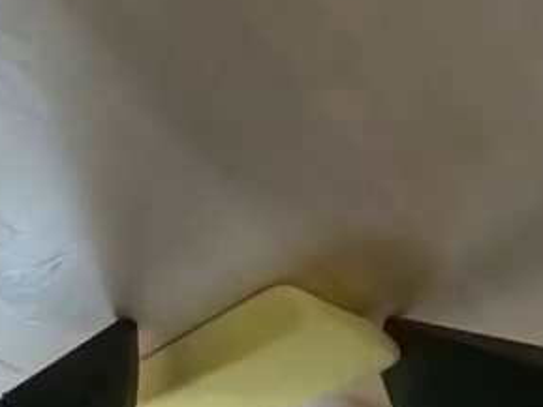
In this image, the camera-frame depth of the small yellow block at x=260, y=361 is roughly 10.5 cm.
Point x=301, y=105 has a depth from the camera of 6.9 cm.
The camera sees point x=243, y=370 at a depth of 10.8 cm.
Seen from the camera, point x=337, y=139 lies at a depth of 7.3 cm.
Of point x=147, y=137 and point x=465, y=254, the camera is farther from point x=465, y=254.
